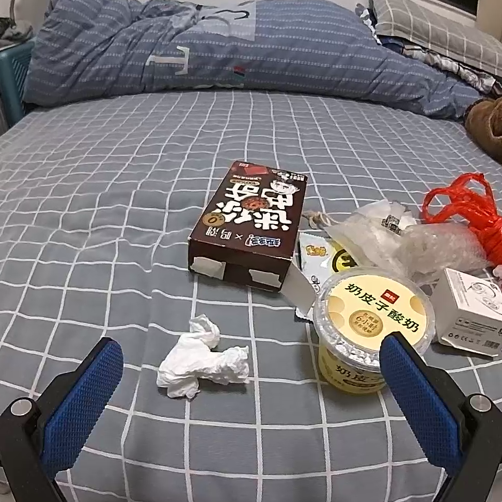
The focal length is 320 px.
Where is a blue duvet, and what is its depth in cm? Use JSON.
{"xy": [227, 54], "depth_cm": 75.0}
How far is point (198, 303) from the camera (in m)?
0.27
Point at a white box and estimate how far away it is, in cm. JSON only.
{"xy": [472, 312], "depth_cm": 21.1}
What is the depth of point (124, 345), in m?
0.24
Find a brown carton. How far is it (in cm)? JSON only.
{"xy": [253, 224], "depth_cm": 28.8}
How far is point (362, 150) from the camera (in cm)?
56.5
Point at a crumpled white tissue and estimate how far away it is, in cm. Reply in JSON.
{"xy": [201, 361], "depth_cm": 20.1}
